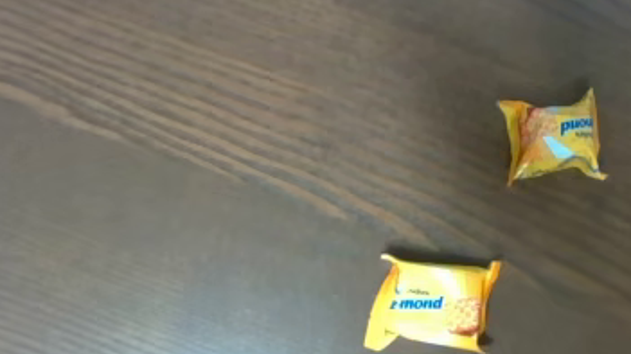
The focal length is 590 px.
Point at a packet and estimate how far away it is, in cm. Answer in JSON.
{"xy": [430, 308], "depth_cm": 36.4}
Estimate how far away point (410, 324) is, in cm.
36.2
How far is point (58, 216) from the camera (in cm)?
38.3
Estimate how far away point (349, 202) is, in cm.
39.6
